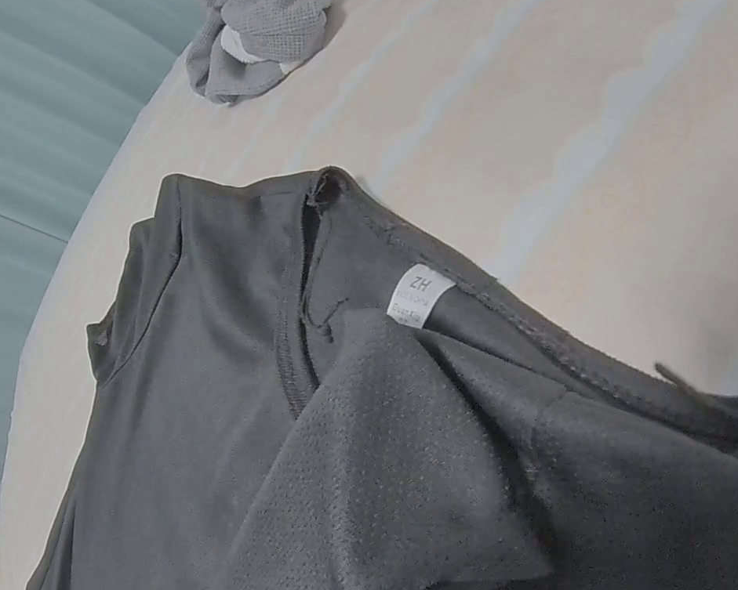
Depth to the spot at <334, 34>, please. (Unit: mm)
I'd estimate 296 millimeters.
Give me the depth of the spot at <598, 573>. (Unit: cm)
The spot at <598, 573> sits about 6.6 centimeters away.
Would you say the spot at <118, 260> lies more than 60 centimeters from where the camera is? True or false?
false
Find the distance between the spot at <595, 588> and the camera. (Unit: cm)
Estimated at 6.5 centimeters.
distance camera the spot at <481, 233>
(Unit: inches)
That's 5.3 inches.
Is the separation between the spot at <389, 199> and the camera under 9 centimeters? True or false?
false
